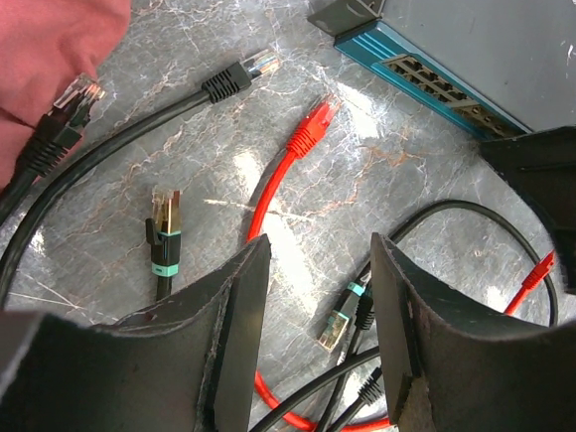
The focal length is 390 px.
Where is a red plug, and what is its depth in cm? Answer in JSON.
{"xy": [310, 133], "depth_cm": 22.0}
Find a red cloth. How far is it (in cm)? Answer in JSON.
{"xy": [65, 4], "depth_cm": 14.8}
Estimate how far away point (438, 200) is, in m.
0.291
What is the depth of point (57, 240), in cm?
17.3
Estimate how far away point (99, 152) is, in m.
0.170
